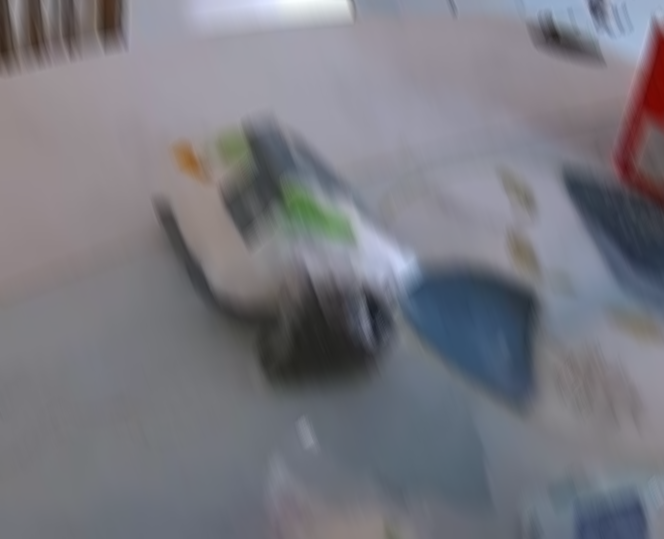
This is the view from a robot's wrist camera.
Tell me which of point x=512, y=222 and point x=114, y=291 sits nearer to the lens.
Point x=114, y=291 is in front.

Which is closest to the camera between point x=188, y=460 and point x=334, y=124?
The nearer one is point x=188, y=460.

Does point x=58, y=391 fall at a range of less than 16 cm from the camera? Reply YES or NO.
NO

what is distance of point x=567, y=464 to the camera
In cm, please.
The camera is 24.7 cm from point x=567, y=464.

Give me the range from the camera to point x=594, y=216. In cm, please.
40.7 cm.

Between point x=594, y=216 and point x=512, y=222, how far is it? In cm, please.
Just about 5.8 cm.

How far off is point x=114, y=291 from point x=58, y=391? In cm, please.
About 6.3 cm.

